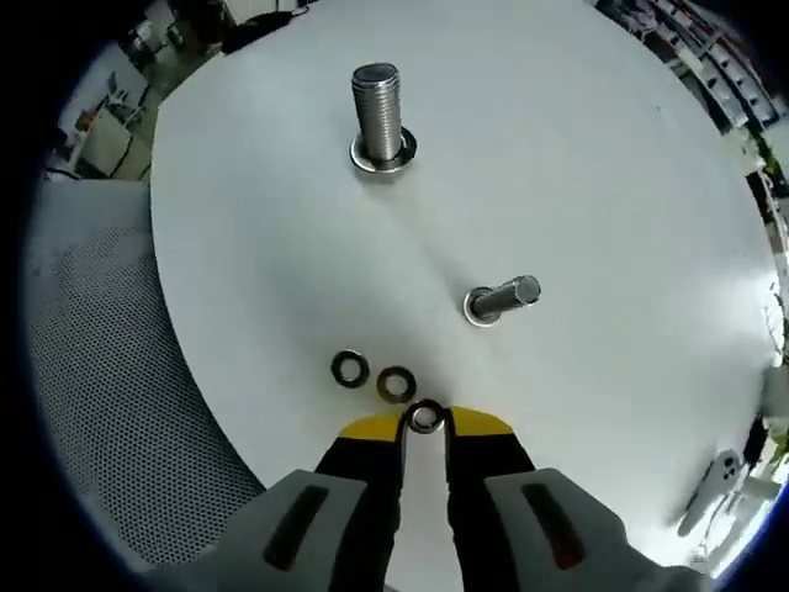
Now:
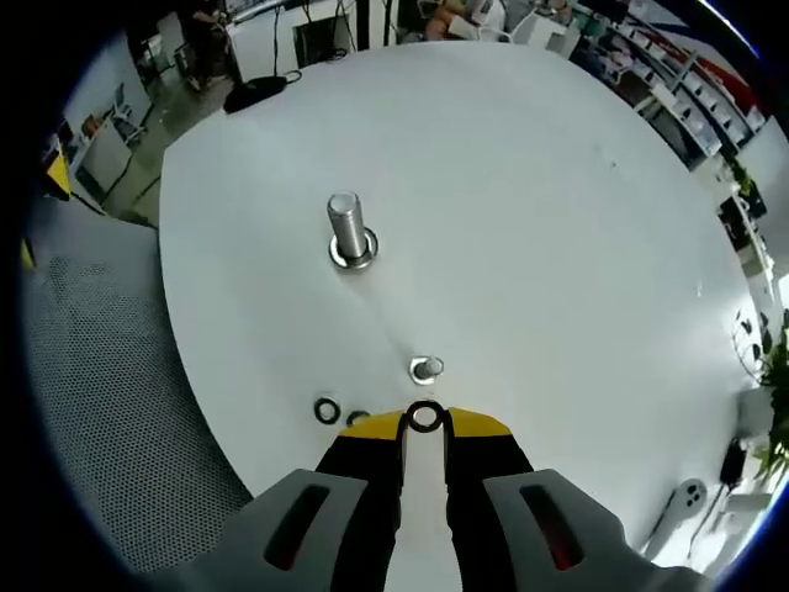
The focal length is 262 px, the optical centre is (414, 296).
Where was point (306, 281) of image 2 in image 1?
[319, 197]
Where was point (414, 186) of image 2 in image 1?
[453, 93]
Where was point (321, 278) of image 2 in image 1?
[339, 191]
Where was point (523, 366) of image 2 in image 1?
[596, 307]
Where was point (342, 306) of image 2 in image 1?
[368, 224]
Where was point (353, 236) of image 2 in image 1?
[384, 123]
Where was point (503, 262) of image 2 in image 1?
[566, 179]
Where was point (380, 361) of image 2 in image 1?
[422, 296]
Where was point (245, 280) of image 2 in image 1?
[243, 207]
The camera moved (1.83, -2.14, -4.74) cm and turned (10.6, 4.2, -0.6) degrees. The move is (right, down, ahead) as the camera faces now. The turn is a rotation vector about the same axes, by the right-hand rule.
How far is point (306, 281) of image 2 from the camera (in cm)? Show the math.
In image 1: (319, 197)
Lens distortion: too large to triangulate
Estimated depth ≈ 19.0 cm
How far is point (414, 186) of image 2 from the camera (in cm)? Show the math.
In image 1: (453, 93)
Lens distortion: too large to triangulate
Estimated depth ≈ 22.7 cm
